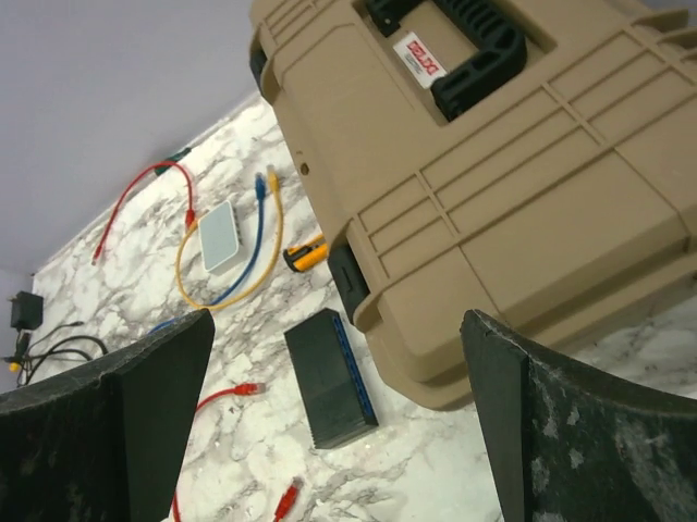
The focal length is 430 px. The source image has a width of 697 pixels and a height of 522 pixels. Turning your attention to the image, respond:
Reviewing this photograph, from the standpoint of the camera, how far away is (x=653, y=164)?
199 millimetres

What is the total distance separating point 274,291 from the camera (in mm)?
579

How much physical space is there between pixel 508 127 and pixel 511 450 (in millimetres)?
190

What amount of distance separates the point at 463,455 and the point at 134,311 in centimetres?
58.3

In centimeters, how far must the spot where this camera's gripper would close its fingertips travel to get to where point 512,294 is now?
10.6

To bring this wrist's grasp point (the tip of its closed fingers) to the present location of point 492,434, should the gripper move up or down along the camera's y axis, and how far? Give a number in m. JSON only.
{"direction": "down", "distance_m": 0.027}

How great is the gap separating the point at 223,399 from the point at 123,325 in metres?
0.284

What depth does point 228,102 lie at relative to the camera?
773 millimetres

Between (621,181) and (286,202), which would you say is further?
(286,202)

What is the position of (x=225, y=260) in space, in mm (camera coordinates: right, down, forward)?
(-182, -5, 619)

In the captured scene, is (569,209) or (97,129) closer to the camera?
(569,209)

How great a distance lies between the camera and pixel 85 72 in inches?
25.95

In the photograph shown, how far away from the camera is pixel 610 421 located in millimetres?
63

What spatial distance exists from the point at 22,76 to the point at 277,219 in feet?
1.469

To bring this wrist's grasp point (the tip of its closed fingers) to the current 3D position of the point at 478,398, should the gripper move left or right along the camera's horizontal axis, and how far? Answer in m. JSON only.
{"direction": "right", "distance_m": 0.044}

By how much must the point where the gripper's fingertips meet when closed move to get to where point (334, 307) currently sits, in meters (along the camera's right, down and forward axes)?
(-0.015, 0.033, 0.374)

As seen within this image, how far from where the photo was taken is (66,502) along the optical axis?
0.245 feet

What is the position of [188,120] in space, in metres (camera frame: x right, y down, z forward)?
(-0.300, -0.265, 0.782)

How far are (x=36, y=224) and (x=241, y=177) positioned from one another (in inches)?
20.43

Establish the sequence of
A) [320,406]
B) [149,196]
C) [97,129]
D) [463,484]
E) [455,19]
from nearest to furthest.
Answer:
[455,19]
[463,484]
[320,406]
[97,129]
[149,196]

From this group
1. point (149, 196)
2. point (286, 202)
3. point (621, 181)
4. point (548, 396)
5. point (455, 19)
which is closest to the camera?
point (548, 396)

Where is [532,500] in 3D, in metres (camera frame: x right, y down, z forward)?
(0.039, 0.051, 0.091)

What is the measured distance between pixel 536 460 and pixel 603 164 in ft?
0.569

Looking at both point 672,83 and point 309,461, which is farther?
point 309,461

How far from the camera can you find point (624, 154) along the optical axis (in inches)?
8.05

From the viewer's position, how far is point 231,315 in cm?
60.5

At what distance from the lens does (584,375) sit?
0.086 meters
